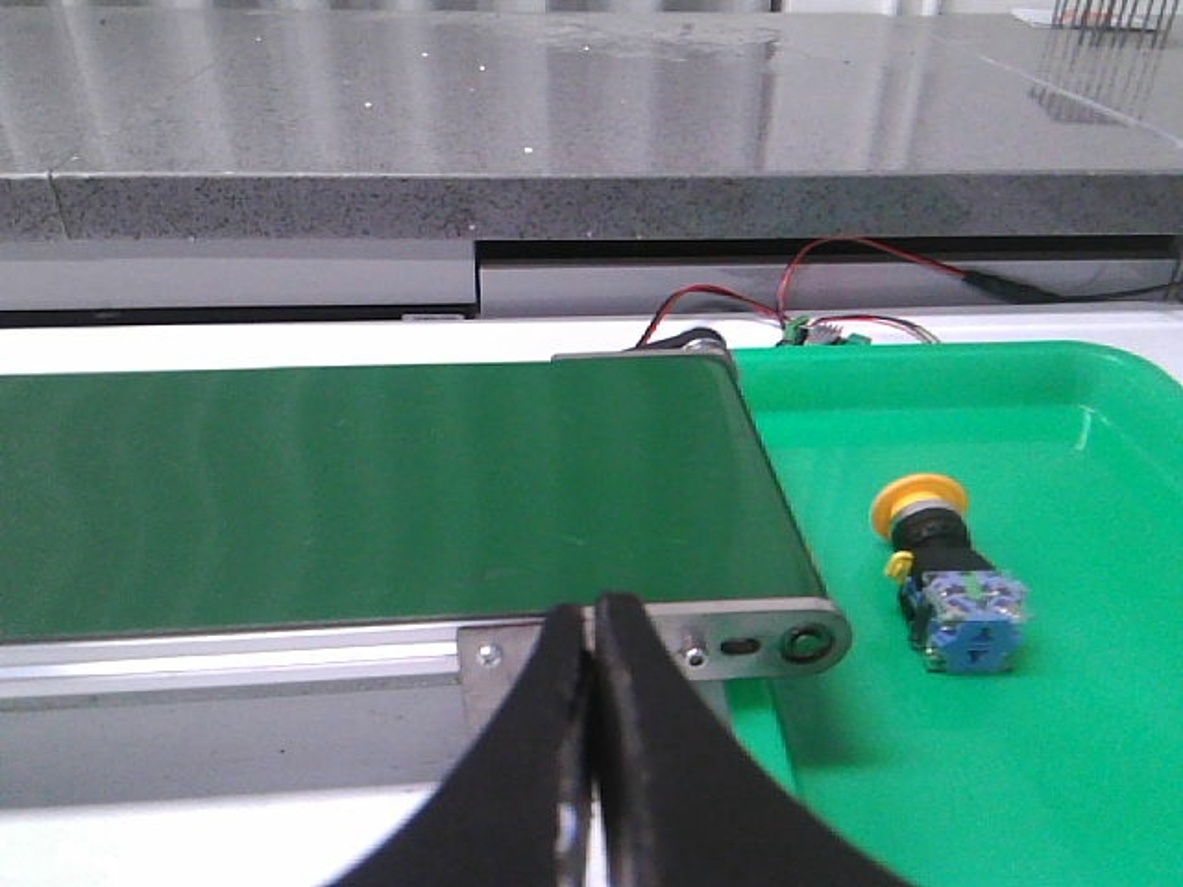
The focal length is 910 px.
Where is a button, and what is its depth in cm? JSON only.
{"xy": [947, 570], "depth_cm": 33.7}
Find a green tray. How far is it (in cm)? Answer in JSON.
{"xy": [1091, 777], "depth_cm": 29.5}
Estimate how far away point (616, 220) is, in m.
0.531
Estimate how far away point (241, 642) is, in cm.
25.6
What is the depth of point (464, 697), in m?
0.272
